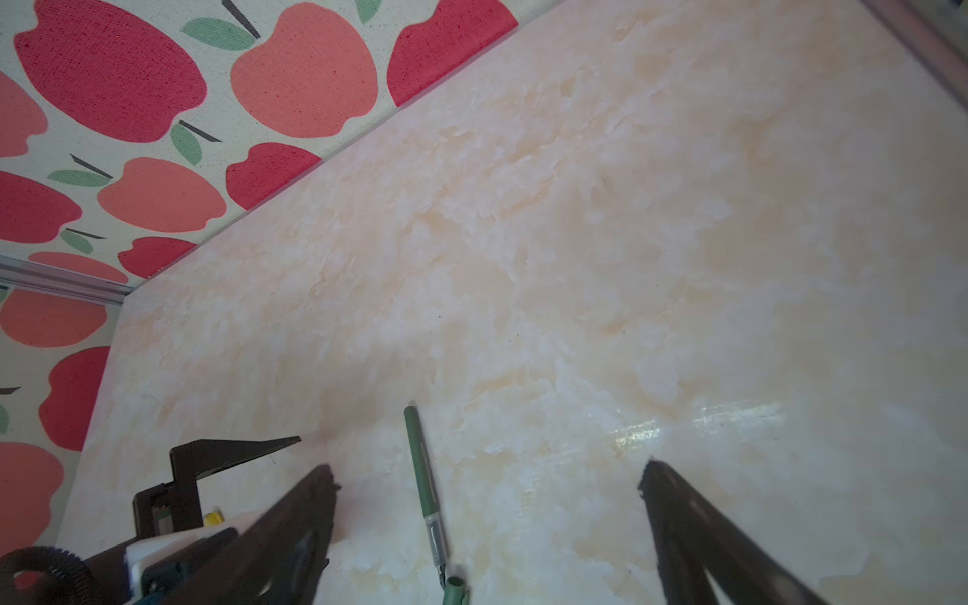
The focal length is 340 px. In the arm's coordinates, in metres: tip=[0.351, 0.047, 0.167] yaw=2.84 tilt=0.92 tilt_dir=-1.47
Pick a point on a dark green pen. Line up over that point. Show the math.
Dark green pen: at (415, 433)
Spot straight below the gripper: (595, 443)
Offset right in the picture ≈ -0.149 m
Offset up in the picture ≈ 0.005 m
Picture right, in the arm's axes = (cos(yaw), sin(yaw)) = (cos(2.84), sin(2.84)) = (-0.955, 0.297)
Picture up, in the arm's axes = (-sin(yaw), cos(yaw)) = (-0.297, -0.955)
Move = offset right × picture right + offset up × picture up = -0.149 × (-0.955, 0.297) + 0.005 × (-0.297, -0.955) = (0.141, -0.049) m
New position = tip + move = (0.351, 0.047) + (0.141, -0.049) = (0.492, -0.002) m
Distance to move = √(0.141² + (-0.049)²) = 0.149 m
Lined up to begin with (within 0.02 m)? 0.149 ≥ 0.02, so no
